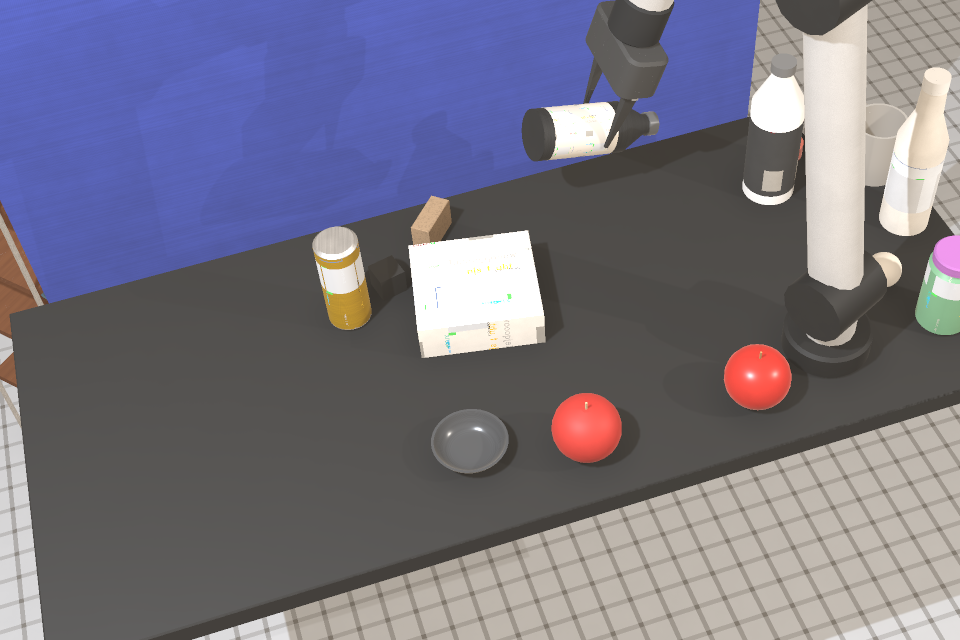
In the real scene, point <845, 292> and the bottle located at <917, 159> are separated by 0.23 m, point to point.
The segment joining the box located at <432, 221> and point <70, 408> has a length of 0.49 m.
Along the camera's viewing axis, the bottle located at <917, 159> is 1.60 m out.
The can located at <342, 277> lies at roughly 1.58 m from the camera.
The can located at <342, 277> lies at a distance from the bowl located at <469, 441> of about 0.24 m.
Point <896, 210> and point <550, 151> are 0.43 m apart.
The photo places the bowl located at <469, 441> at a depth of 1.53 m.
